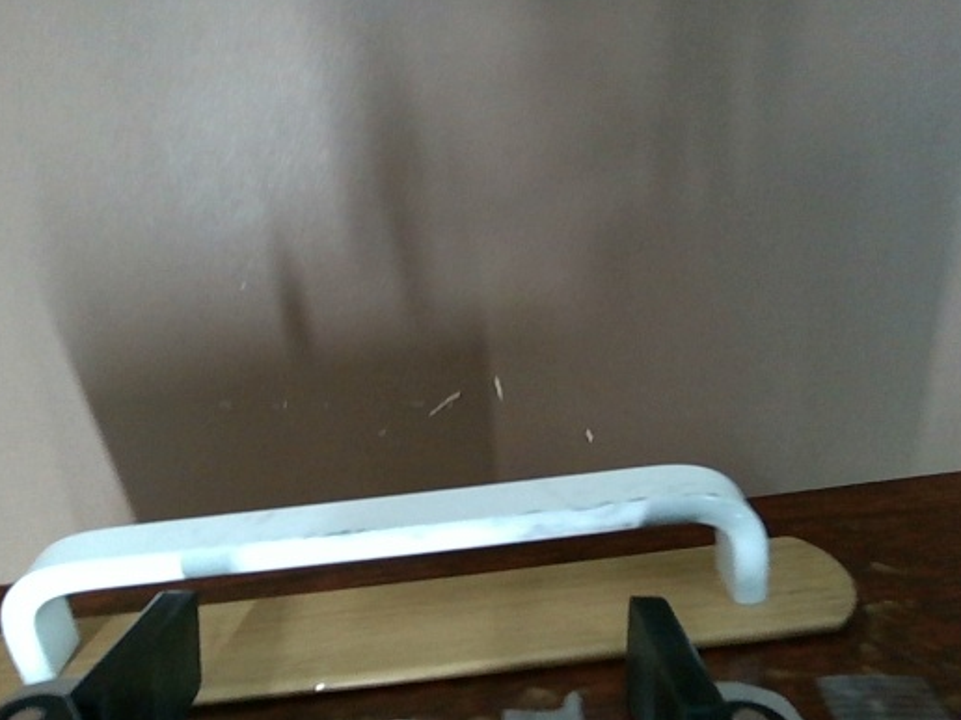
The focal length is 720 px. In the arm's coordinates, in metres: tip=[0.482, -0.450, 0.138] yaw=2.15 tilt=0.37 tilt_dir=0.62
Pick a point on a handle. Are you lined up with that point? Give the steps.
Handle: pixel (399, 529)
Where the gripper would land: (426, 335)
Error right in the picture ≈ -0.002 m
Error up in the picture ≈ 0.018 m, after correcting for the viewing angle (in raw pixels, the point is below the landing spot)
Picture right, in the arm's axes = (cos(yaw), sin(yaw)) = (cos(2.15), sin(2.15)) = (-0.547, 0.837)
Picture up, in the arm's axes = (-sin(yaw), cos(yaw)) = (-0.837, -0.547)
Move = error right · picture right + error up · picture up = -0.002 · (-0.547, 0.837) + 0.018 · (-0.837, -0.547) = (-0.014, -0.012) m
Goal = tip + move = (0.482, -0.450) + (-0.014, -0.012) = (0.468, -0.462) m
Length of the move = √((-0.014)² + (-0.012)²) = 0.018 m
Lined up (within 0.02 m)? 0.018 < 0.02, so yes
